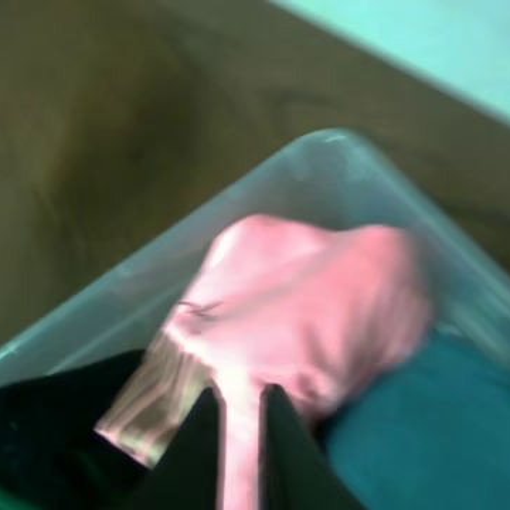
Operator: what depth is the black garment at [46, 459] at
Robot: about 9.6 inches
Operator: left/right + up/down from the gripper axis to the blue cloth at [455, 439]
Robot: right 3.8 inches, down 3.6 inches
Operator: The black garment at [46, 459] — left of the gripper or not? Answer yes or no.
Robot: yes
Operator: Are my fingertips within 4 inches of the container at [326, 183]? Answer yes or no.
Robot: no
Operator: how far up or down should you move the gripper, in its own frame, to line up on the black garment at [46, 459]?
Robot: down 5.1 inches
